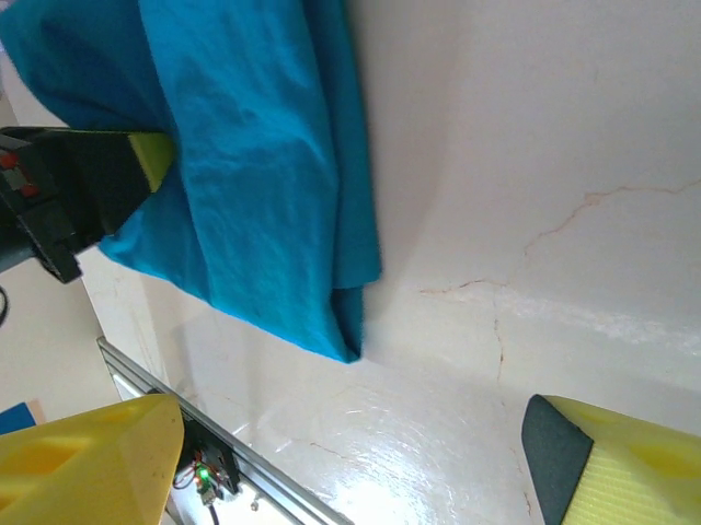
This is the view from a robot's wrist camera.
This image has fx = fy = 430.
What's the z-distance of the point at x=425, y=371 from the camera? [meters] roughly 0.21 m
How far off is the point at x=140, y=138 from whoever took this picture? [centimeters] roughly 24 cm
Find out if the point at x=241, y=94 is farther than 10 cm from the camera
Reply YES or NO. YES
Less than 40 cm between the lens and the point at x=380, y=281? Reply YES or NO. YES
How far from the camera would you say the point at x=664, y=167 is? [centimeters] roughly 12 cm
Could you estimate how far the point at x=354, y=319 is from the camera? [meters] roughly 0.21 m
